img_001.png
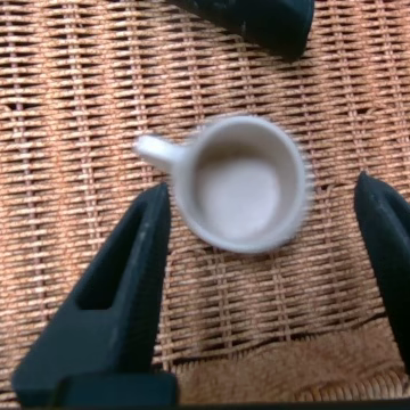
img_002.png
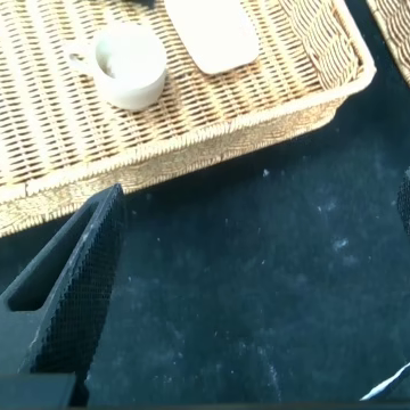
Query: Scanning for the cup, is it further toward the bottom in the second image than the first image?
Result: no
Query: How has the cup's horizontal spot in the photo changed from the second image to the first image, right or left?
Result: right
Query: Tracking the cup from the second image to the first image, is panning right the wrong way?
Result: no
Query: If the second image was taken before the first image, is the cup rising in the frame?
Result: no
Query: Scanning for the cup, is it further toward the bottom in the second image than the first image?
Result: no
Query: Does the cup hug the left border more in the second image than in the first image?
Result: yes
